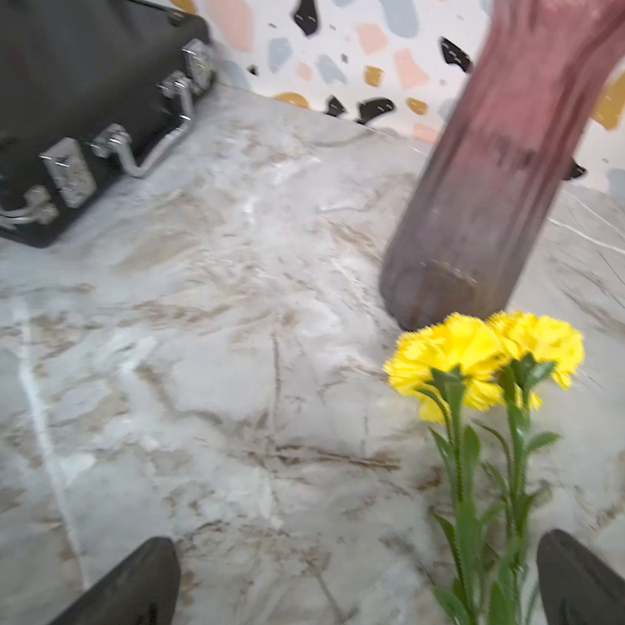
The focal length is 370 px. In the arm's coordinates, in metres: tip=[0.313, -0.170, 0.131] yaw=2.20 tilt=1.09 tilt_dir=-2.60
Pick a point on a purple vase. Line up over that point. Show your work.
Purple vase: at (494, 165)
Going straight down, the gripper lands at: (317, 588)
Offset right in the picture ≈ 0.076 m
Offset up in the picture ≈ 0.175 m
Picture right, in the arm's axes = (cos(yaw), sin(yaw)) = (cos(2.20), sin(2.20)) = (-0.589, 0.808)
Picture up, in the arm's axes = (-sin(yaw), cos(yaw)) = (-0.808, -0.589)
Move = offset right × picture right + offset up × picture up = 0.076 × (-0.589, 0.808) + 0.175 × (-0.808, -0.589) = (-0.186, -0.042) m
Goal = tip + move = (0.313, -0.170) + (-0.186, -0.042) = (0.127, -0.212) m
Length of the move = √((-0.186)² + (-0.042)²) = 0.191 m
Lined up to begin with (within 0.02 m)? 0.191 ≥ 0.02, so no
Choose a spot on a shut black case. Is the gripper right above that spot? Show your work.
Shut black case: at (1, 97)
Going straight down, the gripper lands at: (317, 588)
Offset right in the picture ≈ -0.251 m
Offset up in the picture ≈ 0.282 m
Picture right, in the arm's axes = (cos(yaw), sin(yaw)) = (cos(2.20), sin(2.20)) = (-0.589, 0.808)
Picture up, in the arm's axes = (-sin(yaw), cos(yaw)) = (-0.808, -0.589)
Move = offset right × picture right + offset up × picture up = -0.251 × (-0.589, 0.808) + 0.282 × (-0.808, -0.589) = (-0.080, -0.369) m
Goal = tip + move = (0.313, -0.170) + (-0.080, -0.369) = (0.233, -0.539) m
Length of the move = √((-0.080)² + (-0.369)²) = 0.378 m
Lined up (within 0.02 m)? 0.378 ≥ 0.02, so no
